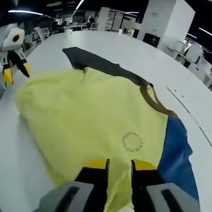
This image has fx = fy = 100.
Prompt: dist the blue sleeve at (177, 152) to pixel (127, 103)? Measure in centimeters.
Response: Roughly 13.5 centimetres.

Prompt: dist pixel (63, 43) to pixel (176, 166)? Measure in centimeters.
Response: Roughly 80.3 centimetres.

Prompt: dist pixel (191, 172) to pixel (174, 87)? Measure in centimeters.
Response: Roughly 28.5 centimetres.

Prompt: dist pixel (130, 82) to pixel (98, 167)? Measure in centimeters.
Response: Roughly 21.3 centimetres.

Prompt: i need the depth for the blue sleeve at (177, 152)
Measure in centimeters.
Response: Roughly 12.5 centimetres.

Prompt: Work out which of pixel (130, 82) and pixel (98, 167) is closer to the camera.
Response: Pixel (98, 167).

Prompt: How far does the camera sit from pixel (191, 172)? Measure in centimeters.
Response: Roughly 10.2 centimetres.

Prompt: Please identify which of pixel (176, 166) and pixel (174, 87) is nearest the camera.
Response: Pixel (176, 166).

